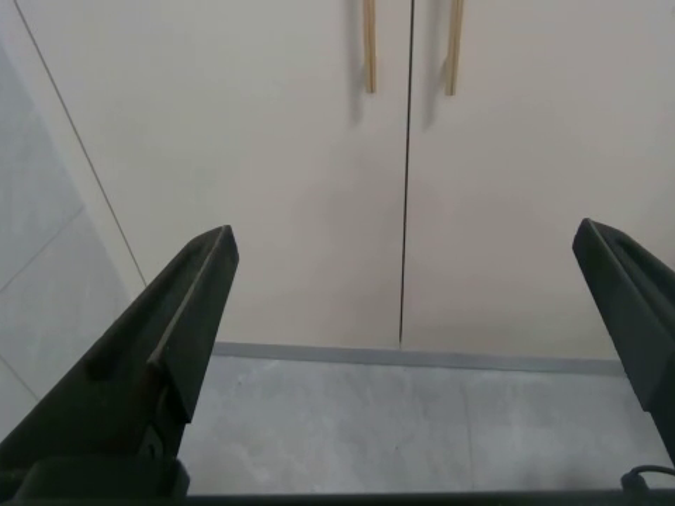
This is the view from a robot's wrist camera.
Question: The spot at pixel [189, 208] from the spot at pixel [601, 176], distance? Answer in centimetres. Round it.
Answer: Around 52 centimetres, point to point.

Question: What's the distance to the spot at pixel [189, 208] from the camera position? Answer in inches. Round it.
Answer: 25 inches or so.

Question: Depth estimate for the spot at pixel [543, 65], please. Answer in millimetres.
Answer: 443 millimetres or so.

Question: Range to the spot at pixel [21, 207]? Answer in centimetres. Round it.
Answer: Looks like 55 centimetres.

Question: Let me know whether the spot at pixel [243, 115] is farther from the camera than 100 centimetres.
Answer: Nope

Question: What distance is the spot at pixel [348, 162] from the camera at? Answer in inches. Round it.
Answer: I'd say 22 inches.

